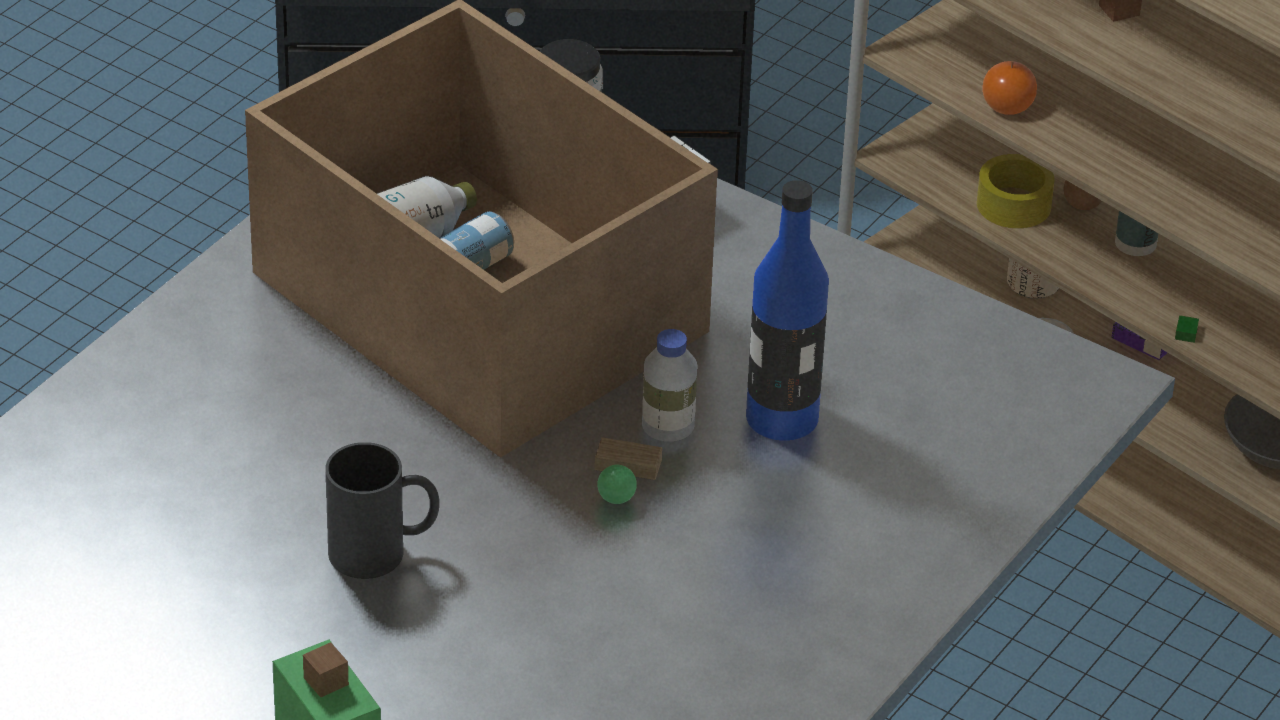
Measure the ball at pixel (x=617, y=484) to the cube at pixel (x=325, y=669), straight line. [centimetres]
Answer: Estimated: 45 cm.
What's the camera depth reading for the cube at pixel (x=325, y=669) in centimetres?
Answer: The camera is 371 cm from the cube at pixel (x=325, y=669).
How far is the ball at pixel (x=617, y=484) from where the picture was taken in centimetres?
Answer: Approximately 404 cm.
